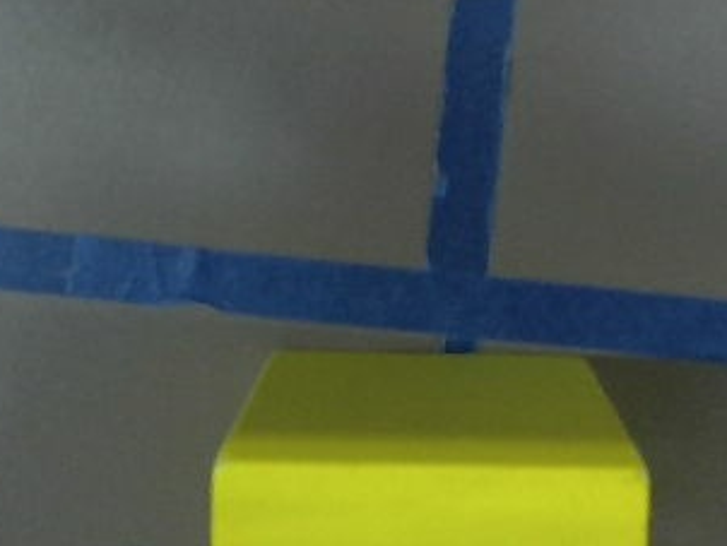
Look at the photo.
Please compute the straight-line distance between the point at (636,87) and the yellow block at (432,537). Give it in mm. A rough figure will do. 80
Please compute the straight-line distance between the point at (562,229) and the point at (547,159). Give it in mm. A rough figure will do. 11
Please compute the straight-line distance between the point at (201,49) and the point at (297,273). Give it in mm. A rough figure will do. 38
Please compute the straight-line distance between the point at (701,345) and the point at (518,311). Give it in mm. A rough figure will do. 29
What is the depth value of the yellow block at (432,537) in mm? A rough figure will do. 130
